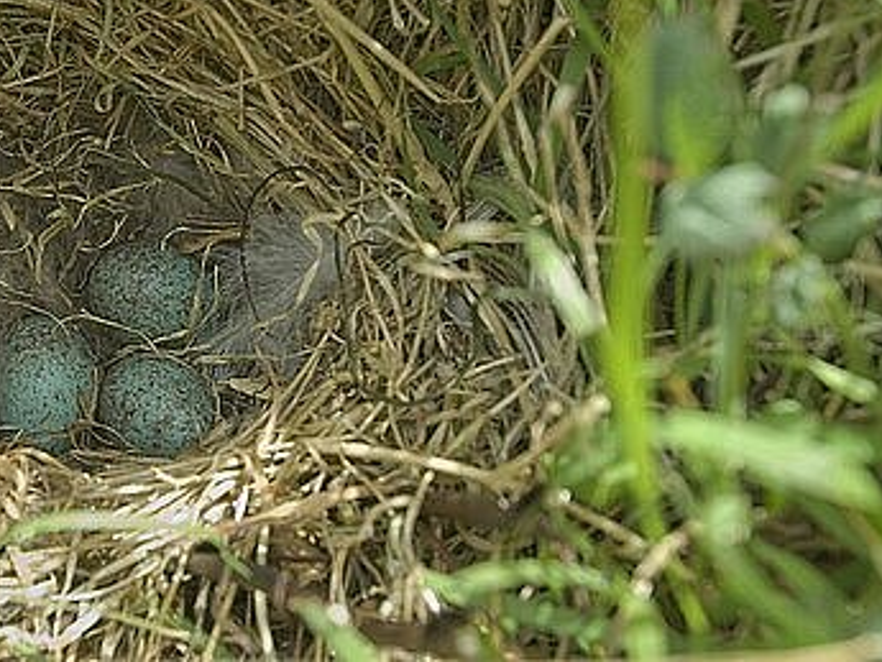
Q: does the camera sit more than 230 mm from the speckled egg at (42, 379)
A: Yes
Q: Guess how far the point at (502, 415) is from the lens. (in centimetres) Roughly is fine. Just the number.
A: 36
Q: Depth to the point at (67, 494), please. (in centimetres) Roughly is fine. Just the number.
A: 38
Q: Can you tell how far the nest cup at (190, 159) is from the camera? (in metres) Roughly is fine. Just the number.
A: 0.42
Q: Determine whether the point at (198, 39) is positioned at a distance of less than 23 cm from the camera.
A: No
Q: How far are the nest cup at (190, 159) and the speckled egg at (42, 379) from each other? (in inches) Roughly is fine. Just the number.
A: 2
